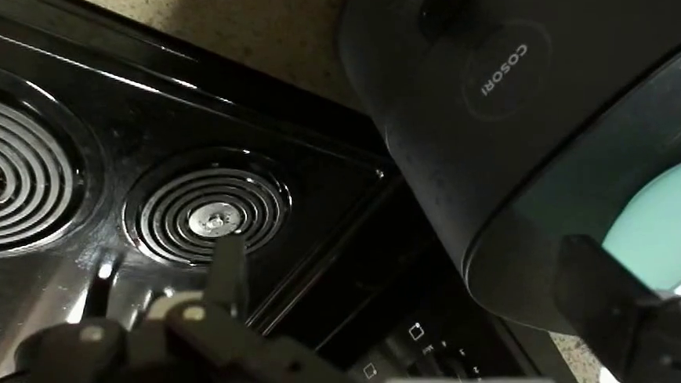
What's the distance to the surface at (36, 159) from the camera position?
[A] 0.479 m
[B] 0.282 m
A
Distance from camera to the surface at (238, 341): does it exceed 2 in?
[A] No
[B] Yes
B
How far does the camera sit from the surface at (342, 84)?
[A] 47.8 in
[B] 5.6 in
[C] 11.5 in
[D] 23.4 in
D
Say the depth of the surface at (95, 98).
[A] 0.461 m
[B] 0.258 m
A
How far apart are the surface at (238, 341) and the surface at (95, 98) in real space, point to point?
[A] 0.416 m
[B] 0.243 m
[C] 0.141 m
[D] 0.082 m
A
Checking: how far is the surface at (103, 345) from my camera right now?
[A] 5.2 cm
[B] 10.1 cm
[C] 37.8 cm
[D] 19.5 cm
B
